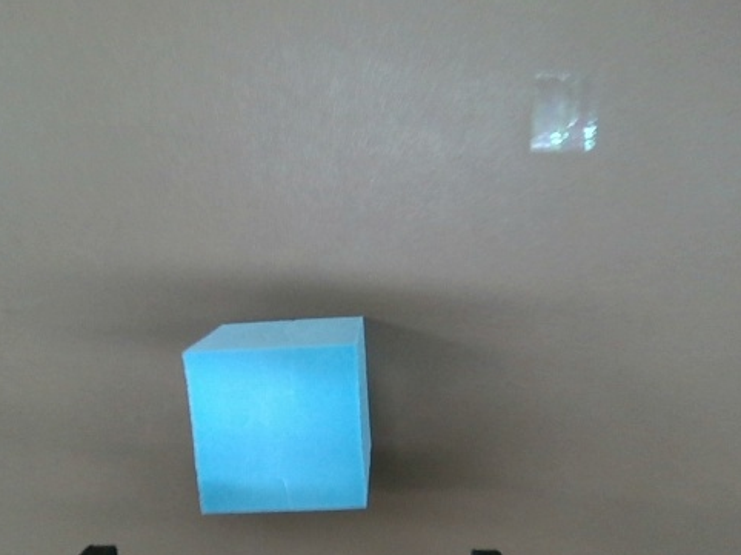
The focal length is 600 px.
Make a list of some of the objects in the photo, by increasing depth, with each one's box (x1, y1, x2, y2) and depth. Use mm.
1. blue cube: [183, 317, 370, 513], 201 mm
2. clear plastic piece: [530, 74, 598, 152], 235 mm

